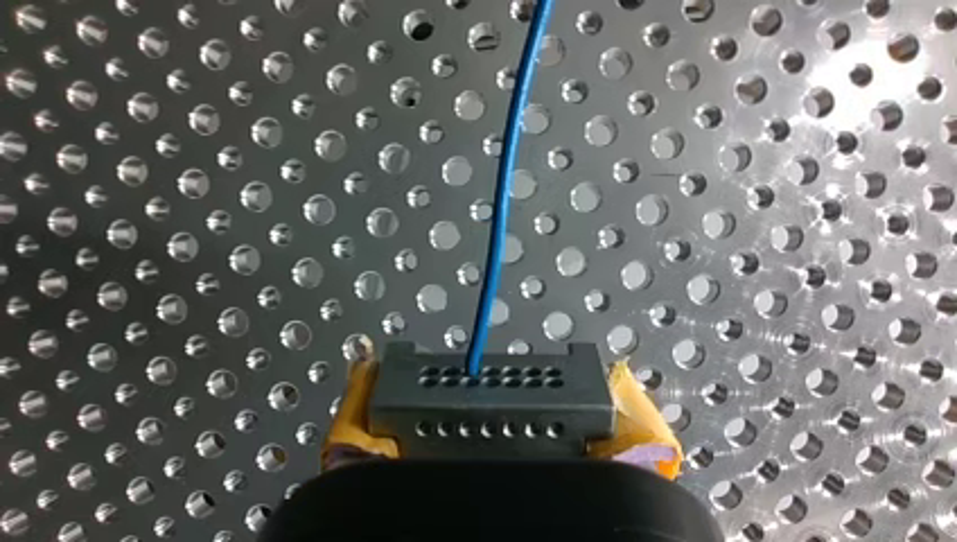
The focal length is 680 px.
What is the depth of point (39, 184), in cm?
21.7
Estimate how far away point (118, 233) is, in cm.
21.5
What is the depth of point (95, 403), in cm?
21.9
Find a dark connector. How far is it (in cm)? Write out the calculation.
Pixel: (490, 412)
Endpoints: (371, 399), (612, 402)
Size in pixels = √((612 - 371)² + (402 - 399)²) = 241 px
Physical size ≈ 4.1 cm
Depth = focal length · physical size / size in pixels = 680 · 4.1 / 241 = 11.6 cm
